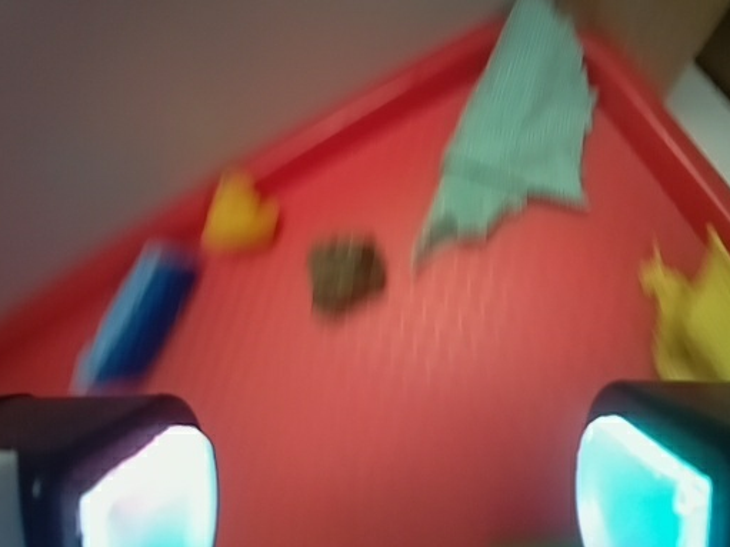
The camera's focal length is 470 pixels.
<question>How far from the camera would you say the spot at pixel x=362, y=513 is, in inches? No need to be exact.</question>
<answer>8 inches</answer>
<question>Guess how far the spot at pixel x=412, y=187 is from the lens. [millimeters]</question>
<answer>241 millimeters</answer>
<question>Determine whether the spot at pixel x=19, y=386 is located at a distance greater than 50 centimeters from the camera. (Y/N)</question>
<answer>N</answer>
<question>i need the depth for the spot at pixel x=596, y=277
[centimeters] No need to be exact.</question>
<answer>21 centimeters</answer>
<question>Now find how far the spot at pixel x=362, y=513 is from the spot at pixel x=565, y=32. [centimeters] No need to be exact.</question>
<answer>25 centimeters</answer>
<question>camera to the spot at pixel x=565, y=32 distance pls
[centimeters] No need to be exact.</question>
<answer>23 centimeters</answer>
